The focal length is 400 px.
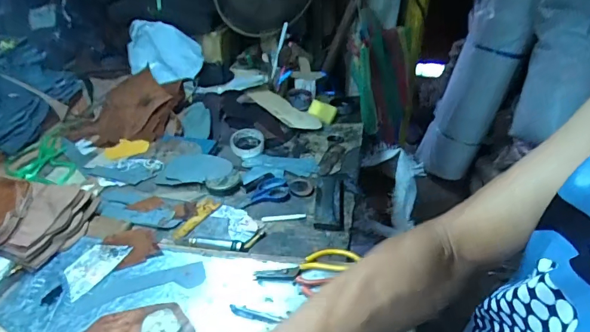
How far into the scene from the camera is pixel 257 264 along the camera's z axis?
67.2cm

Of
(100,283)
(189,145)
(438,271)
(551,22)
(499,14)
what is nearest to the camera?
(438,271)

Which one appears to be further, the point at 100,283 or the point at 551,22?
the point at 551,22

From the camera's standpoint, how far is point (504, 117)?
1983mm

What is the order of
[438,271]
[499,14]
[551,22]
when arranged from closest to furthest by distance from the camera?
[438,271] → [551,22] → [499,14]

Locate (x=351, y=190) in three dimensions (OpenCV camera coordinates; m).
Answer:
(0.121, 0.053, 0.867)

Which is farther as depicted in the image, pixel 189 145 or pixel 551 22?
pixel 551 22

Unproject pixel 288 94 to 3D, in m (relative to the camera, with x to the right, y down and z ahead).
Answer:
(-0.019, -0.215, 1.220)

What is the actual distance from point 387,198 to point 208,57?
70.4 cm

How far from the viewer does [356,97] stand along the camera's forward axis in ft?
4.036

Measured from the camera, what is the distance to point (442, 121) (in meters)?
2.078

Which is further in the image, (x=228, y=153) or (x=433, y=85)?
(x=433, y=85)

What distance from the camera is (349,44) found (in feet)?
3.974

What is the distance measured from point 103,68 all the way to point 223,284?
111.9 centimetres

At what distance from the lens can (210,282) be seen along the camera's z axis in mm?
649

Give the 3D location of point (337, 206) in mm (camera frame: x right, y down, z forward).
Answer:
(85, 81, 802)

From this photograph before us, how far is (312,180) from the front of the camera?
890 mm

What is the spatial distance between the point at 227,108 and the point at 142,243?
1.476 ft

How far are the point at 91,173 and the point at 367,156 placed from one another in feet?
2.409

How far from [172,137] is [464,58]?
144.4 centimetres

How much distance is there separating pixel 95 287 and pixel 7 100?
0.670m

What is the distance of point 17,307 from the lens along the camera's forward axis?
0.642 metres

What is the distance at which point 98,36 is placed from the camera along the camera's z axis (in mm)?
1398
